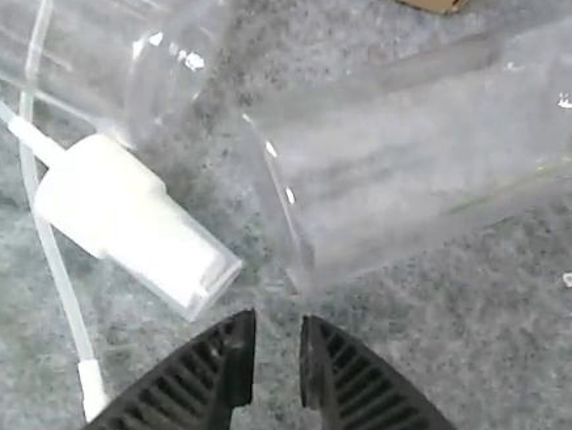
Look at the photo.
**Pixel x=334, y=19 is how far from the camera, in inches? Tell me briefly.**
Close to 6.1 in.

**What is the distance between the camera and pixel x=283, y=180, in inches? Tell me briefly.**
Roughly 5.8 in from the viewpoint.

**Guess how far pixel x=296, y=34 is from the lens. Use inches. Tell me briefly.**
Maybe 6.1 in.

